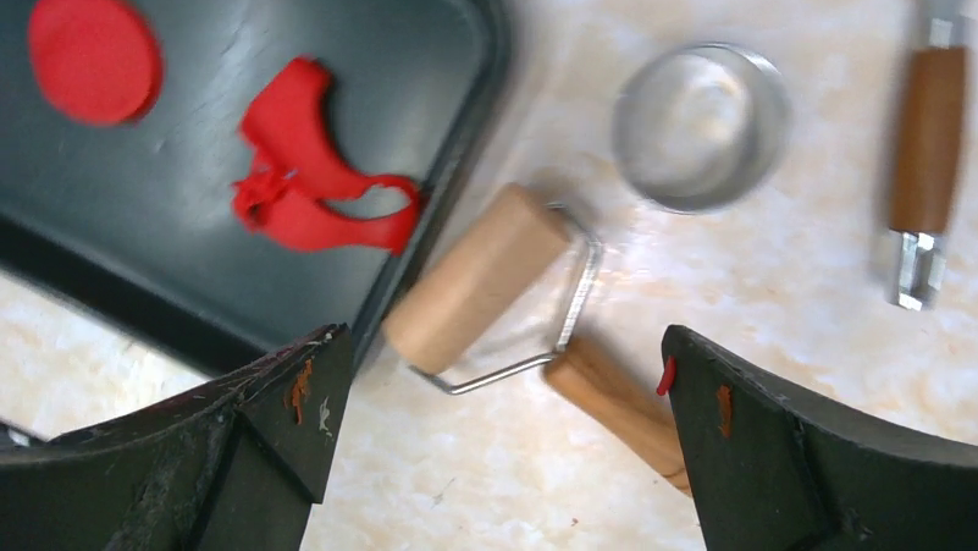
If the image is read out row by row starting from the top, is the orange handle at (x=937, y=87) reached before the roller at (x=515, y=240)?
yes
As seen from the camera, a string stretched from the orange handle to the gripper would run in which direction, left or right?
left
If a person described the roller as being to the left of the orange handle here, did they make an error?
no
Discarding the one that sits higher in the picture, which of the orange handle or the roller is kept?
the roller
